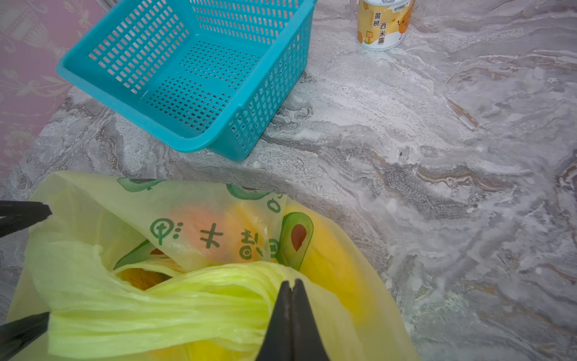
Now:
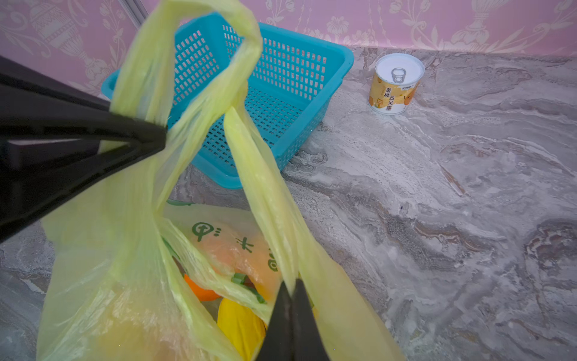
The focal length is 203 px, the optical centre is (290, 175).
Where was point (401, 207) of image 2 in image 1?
[400, 153]
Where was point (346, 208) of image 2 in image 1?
[336, 163]
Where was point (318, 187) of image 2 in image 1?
[304, 145]
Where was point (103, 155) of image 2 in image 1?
moved
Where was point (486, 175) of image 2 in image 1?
[506, 100]
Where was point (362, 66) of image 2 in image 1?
[349, 1]
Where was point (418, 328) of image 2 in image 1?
[425, 285]
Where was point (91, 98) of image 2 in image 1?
moved
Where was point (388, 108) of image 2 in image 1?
[380, 41]
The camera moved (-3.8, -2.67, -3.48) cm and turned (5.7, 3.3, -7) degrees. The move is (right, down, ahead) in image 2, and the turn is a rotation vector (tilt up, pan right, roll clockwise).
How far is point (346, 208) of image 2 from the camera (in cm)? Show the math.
Same point in image 1: (336, 163)
Lens distortion: small
Without the rotation = (336, 163) rotated by (-5.7, -3.3, 7) degrees = (324, 188)
Parallax in x = 324 - 346 = -22 px
Pixels from centre = 324 - 290 = 34 px
Depth = (focal length · move right - pixels from centre · move ahead) / parallax = (203 · (-3.8) - 34 · (-3.48)) / (-22) = (-771.4 - (-118.32)) / (-22) = -653.08 / (-22) = 29.7 cm
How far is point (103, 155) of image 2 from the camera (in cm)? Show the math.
Same point in image 1: it moved, so can't triangulate
Depth by eye ≈ 10.2 cm
